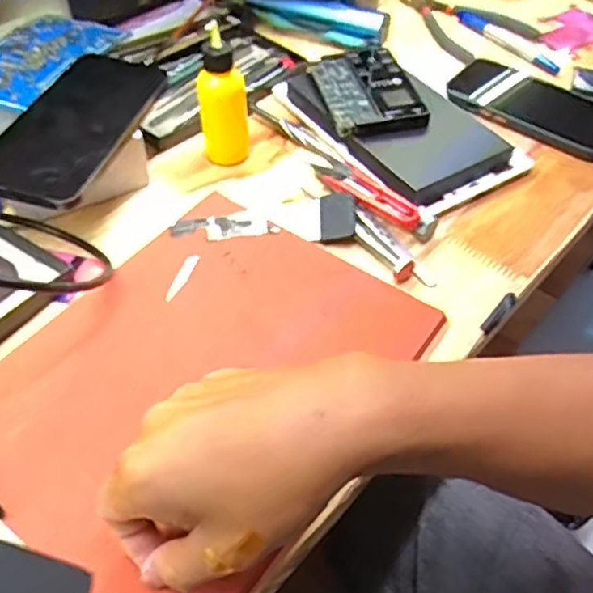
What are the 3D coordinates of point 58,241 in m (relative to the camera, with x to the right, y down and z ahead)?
(-0.166, -0.038, 0.439)

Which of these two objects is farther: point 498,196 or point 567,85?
point 567,85

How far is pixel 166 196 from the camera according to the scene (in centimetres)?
46.7

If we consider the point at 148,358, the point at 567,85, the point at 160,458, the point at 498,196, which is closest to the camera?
the point at 160,458

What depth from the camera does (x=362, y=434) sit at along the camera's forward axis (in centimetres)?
24.4

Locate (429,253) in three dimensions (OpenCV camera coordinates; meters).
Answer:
(0.094, -0.030, 0.440)

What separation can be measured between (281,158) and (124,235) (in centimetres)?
14.1

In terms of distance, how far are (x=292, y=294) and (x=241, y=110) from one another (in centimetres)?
15.1

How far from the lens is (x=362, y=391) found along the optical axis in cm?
25.2

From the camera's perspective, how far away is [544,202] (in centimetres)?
47.1

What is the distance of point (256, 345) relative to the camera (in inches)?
15.59

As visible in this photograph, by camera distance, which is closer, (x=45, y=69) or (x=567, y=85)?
(x=45, y=69)

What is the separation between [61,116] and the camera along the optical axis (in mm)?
436

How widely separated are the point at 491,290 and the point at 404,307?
0.210 ft

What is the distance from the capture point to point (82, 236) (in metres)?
0.439

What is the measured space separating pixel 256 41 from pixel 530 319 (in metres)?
0.719

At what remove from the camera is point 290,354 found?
396 mm

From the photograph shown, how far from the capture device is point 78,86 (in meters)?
0.456

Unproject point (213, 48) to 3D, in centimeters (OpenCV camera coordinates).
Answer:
(-5.7, -17.0, 42.9)

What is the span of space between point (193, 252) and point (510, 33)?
0.375 m

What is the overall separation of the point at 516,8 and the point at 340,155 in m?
0.293

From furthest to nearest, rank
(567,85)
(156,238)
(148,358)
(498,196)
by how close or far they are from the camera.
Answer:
1. (567,85)
2. (498,196)
3. (156,238)
4. (148,358)

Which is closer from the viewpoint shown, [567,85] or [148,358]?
[148,358]
